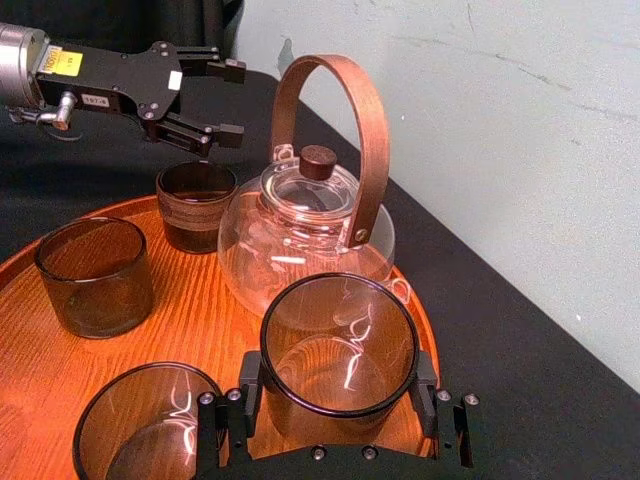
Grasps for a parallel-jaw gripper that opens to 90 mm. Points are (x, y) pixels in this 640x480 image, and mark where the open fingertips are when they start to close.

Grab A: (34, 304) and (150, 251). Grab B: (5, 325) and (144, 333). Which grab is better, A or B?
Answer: A

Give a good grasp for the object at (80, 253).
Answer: [[26, 295], [164, 262]]

